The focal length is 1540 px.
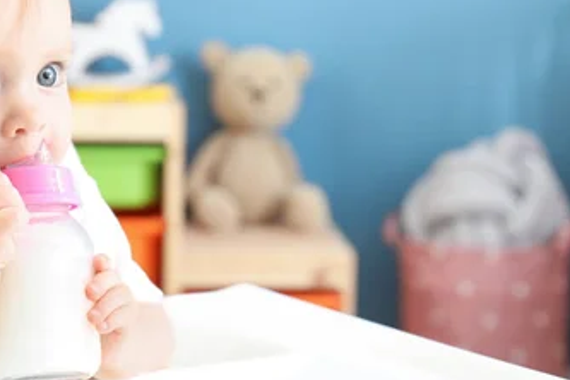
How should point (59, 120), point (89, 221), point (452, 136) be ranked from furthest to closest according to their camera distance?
point (452, 136), point (89, 221), point (59, 120)

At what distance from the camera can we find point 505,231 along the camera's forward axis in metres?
2.76

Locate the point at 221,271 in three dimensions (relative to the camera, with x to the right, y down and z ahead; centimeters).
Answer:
(-11, 14, 257)

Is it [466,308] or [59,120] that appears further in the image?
[466,308]

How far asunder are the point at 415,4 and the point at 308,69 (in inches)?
11.5

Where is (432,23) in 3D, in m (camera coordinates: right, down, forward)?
(0.28, -0.32, 2.98)

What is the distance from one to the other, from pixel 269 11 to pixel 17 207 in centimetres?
225

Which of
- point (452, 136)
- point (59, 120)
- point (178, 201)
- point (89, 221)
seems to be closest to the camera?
point (59, 120)

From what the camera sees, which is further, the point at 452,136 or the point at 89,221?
the point at 452,136

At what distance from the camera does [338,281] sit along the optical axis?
2551 millimetres

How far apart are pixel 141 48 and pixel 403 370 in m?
1.94

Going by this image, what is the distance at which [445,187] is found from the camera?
274 cm

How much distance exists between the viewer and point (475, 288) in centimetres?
272

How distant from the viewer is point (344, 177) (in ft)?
9.83

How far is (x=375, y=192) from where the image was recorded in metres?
3.01

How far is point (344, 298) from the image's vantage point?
8.35 feet

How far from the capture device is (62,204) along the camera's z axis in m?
0.73

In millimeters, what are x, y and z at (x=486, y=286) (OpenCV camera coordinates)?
(357, 171, 2727)

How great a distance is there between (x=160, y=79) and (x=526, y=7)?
72cm

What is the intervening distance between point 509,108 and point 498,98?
0.03m

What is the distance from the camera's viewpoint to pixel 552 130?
3021 millimetres

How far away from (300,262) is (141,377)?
174cm
